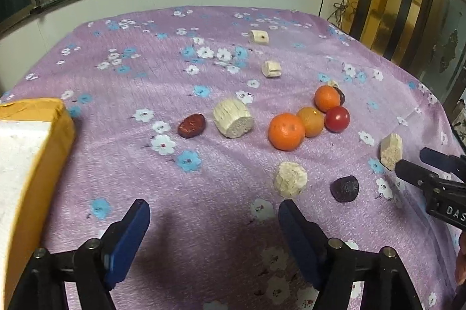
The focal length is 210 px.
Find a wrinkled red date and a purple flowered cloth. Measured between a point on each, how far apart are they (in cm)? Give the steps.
Wrinkled red date: pixel (193, 125), depth: about 18.0 cm
Purple flowered cloth: pixel (213, 281), depth: about 11.1 cm
Gap in the image plane: about 10.6 cm
Depth gap = 18.0 - 11.1 = 6.9 cm
Total distance = sqrt(gap in the image plane^2 + depth gap^2) = sqrt(10.6^2 + 6.9^2) = 12.6 cm
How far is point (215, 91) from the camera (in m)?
0.228
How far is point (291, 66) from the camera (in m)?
0.272
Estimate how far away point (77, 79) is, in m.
0.251
